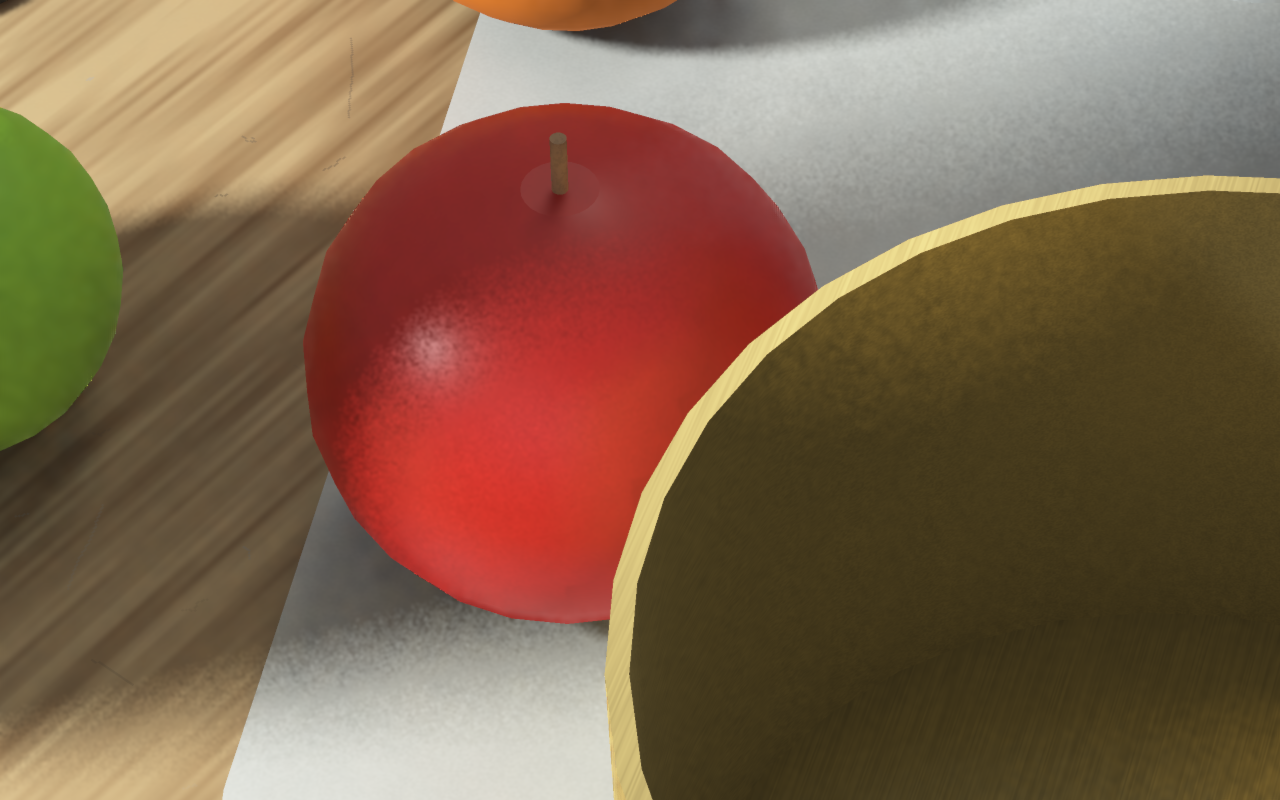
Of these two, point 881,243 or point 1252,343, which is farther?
point 881,243

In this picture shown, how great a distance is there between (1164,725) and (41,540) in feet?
0.605

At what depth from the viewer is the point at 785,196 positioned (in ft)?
1.944

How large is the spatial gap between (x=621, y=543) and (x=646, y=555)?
0.071 m

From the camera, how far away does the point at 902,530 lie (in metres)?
0.490

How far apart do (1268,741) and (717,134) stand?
0.163 metres

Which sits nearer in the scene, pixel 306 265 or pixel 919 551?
pixel 919 551

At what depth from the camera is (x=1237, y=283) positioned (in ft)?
1.540

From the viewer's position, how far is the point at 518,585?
0.493 m

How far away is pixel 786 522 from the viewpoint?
466 mm

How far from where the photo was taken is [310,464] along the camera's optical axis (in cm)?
55.2

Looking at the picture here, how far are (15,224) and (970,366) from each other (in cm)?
15.5

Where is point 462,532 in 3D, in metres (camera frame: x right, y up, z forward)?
(-0.026, -0.020, 0.486)

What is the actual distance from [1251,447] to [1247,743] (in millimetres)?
47

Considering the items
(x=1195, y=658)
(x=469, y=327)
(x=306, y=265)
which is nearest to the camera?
(x=469, y=327)

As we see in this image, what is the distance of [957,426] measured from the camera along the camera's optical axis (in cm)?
48.0

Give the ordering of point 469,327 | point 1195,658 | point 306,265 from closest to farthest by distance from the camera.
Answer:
point 469,327 → point 1195,658 → point 306,265

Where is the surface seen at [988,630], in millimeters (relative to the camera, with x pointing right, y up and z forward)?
(55, -36, 519)

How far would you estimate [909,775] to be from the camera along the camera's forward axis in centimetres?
50.2

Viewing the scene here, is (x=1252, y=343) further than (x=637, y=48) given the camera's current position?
No

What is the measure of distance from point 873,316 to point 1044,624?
0.090 meters

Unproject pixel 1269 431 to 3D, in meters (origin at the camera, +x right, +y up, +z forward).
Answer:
(0.094, -0.005, 0.491)

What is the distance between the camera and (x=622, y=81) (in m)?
0.614
